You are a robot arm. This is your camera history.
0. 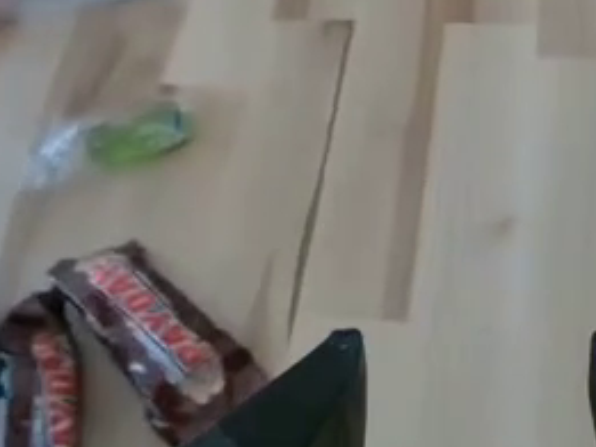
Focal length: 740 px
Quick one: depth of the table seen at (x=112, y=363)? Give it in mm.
294 millimetres

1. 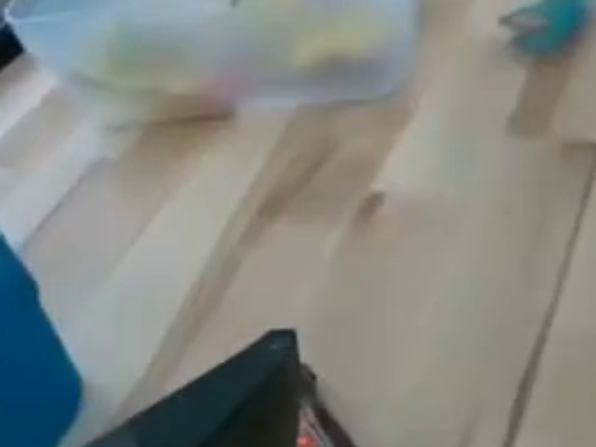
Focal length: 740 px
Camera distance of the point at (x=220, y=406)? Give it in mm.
81 millimetres

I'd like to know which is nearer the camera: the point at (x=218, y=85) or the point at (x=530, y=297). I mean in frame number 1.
the point at (x=530, y=297)

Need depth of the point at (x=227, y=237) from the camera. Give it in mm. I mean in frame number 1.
306 millimetres

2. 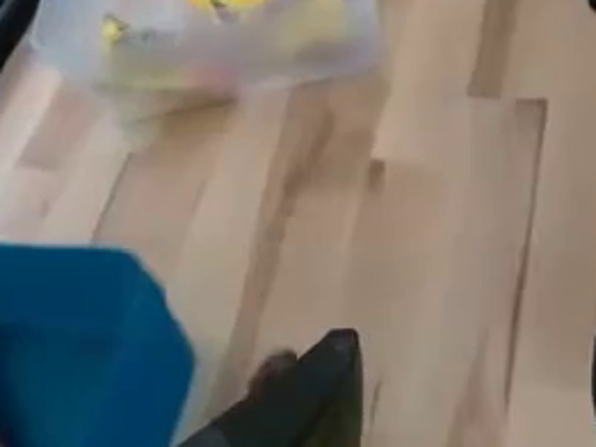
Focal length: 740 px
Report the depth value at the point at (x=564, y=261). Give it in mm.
319 millimetres

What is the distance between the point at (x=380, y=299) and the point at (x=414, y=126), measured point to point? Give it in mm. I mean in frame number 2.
102 millimetres

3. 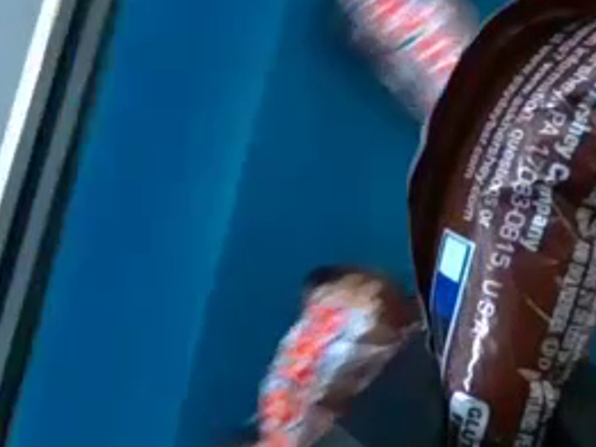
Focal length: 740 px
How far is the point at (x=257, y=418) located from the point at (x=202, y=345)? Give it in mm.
31 millimetres

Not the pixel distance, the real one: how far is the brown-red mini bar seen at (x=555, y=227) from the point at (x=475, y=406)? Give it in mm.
21 millimetres

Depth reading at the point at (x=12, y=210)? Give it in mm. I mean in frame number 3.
267 millimetres

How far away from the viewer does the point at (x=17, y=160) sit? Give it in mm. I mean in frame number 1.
394 millimetres

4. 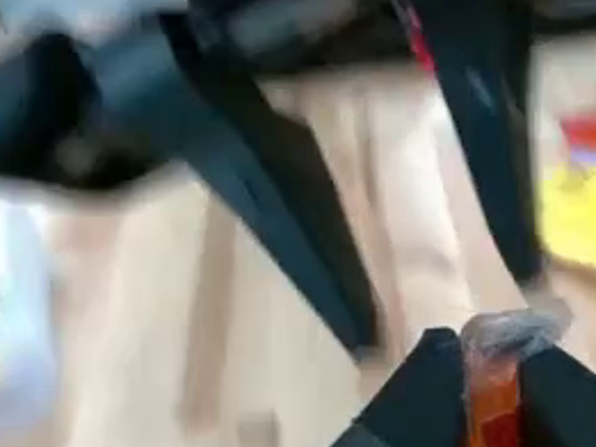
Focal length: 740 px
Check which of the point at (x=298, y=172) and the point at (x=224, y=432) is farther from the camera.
the point at (x=224, y=432)

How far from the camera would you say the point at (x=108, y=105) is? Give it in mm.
169 millimetres

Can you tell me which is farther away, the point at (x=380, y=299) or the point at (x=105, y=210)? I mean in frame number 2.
the point at (x=105, y=210)

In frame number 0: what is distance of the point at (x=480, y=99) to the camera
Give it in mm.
322 millimetres

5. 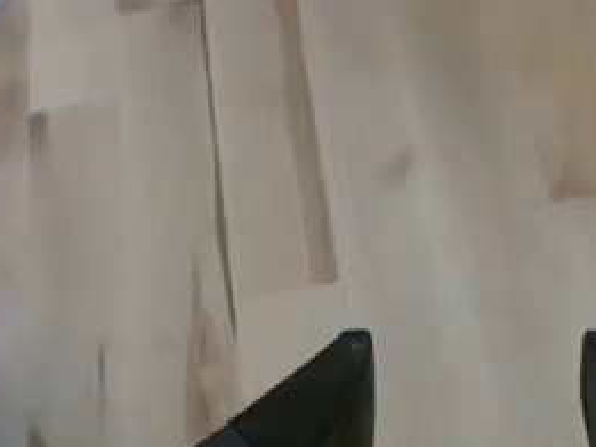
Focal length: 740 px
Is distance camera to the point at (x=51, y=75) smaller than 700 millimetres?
yes

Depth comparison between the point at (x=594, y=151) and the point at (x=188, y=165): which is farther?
the point at (x=188, y=165)

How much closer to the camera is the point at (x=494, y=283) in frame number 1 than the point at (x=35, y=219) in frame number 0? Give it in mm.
89 millimetres

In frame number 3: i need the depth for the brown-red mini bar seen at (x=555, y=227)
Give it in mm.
73 millimetres

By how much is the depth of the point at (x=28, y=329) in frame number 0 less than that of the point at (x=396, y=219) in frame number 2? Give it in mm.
80 millimetres

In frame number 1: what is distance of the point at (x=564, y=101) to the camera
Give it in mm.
307 millimetres

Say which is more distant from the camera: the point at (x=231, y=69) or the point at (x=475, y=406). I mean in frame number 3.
the point at (x=231, y=69)

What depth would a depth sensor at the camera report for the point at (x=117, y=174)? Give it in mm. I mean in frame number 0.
342 millimetres

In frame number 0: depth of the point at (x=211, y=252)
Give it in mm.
310 millimetres

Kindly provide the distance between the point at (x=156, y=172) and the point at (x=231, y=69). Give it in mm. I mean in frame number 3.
47 millimetres

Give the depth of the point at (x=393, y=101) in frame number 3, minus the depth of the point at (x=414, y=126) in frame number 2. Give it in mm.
-150 millimetres

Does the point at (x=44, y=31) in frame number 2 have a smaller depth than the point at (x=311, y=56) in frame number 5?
no

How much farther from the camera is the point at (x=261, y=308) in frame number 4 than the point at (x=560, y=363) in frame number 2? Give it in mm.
58 millimetres

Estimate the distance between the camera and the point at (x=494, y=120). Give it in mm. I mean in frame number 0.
314 millimetres

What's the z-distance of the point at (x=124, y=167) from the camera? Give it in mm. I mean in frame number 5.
337 millimetres

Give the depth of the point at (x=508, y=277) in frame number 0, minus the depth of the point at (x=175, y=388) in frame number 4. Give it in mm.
-51 millimetres

